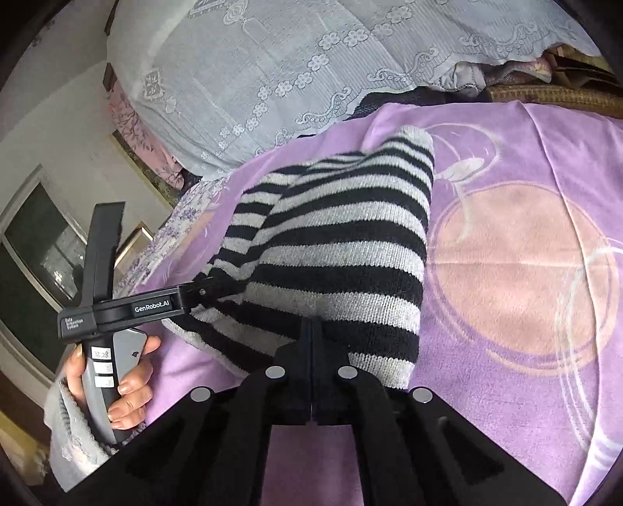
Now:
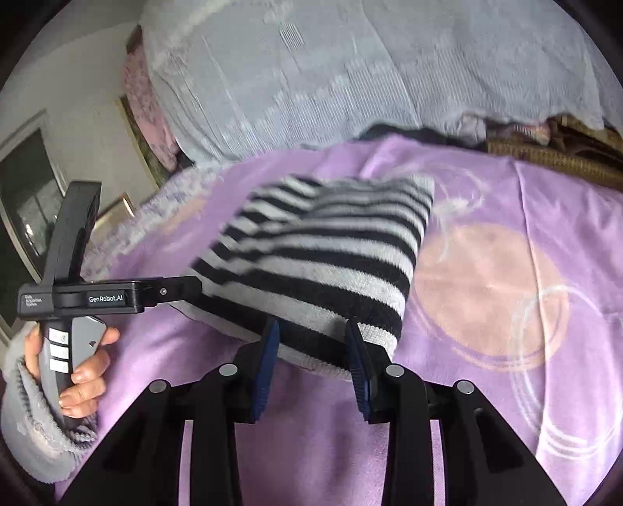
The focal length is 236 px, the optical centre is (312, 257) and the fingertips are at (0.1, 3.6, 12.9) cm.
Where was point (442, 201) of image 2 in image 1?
[454, 164]
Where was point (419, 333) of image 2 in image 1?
[446, 339]
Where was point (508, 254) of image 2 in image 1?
[540, 216]
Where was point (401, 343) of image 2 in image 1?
[424, 355]
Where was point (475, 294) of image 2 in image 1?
[508, 276]
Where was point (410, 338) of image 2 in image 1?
[436, 348]
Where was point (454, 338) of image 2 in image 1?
[490, 337]
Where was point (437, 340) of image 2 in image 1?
[468, 344]
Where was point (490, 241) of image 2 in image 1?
[517, 204]
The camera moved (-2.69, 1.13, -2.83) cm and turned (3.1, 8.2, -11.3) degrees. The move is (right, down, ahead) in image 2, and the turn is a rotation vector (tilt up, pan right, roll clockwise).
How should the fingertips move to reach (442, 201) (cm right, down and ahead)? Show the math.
In image 1: (454, 164)
Lens distortion: too large to triangulate
Depth by eye ≈ 24.7 cm
Right of the camera ≈ 15.7 cm
Down from the camera ≈ -6.8 cm
Offset = (right, down, depth) - fingertips = (15.7, -6.8, 24.7) - (0.1, 3.6, 12.9) = (15.6, -10.4, 11.8) cm
Between the fingers? no
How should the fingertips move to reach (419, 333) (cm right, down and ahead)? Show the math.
In image 1: (446, 339)
Lens distortion: too large to triangulate
Depth by eye ≈ 15.0 cm
Right of the camera ≈ 7.7 cm
Down from the camera ≈ 5.4 cm
Offset = (right, down, depth) - fingertips = (7.7, 5.4, 15.0) - (0.1, 3.6, 12.9) = (7.6, 1.8, 2.1) cm
Between the fingers? no
